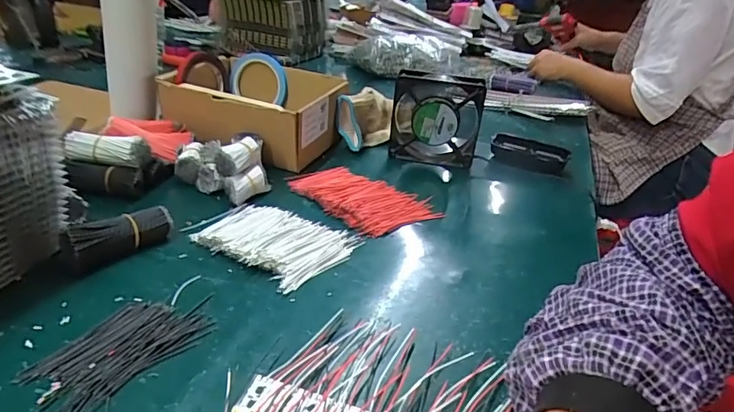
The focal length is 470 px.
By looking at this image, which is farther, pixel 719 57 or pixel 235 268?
pixel 719 57

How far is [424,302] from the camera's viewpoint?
0.406 meters

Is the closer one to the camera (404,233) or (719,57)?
(404,233)

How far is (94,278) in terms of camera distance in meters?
0.396

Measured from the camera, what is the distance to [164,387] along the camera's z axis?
313 mm

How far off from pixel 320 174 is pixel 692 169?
909 millimetres

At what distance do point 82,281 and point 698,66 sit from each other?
108.1 cm

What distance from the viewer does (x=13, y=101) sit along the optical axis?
13.42 inches

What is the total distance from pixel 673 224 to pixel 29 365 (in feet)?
1.478

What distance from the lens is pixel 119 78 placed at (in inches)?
25.84

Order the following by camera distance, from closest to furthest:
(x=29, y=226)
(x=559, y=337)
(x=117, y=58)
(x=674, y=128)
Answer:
(x=559, y=337) < (x=29, y=226) < (x=117, y=58) < (x=674, y=128)

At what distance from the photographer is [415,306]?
39.9 centimetres

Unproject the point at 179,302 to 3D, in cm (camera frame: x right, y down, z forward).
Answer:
(-15.1, 7.8, 38.1)

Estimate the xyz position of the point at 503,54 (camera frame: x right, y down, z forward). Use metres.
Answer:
(0.396, -0.441, 1.362)

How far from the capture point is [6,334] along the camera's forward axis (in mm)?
338

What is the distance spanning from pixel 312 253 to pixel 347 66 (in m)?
0.861

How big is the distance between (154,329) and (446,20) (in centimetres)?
139.6

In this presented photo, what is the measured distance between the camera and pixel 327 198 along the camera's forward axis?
537 millimetres

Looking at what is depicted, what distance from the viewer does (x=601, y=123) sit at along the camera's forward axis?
3.786ft

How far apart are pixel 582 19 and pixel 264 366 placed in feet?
3.971

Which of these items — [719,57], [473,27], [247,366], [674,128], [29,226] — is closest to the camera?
[247,366]

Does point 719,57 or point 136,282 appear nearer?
point 136,282

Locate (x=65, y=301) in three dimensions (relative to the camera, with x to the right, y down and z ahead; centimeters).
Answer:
(-23.6, 7.5, 37.1)
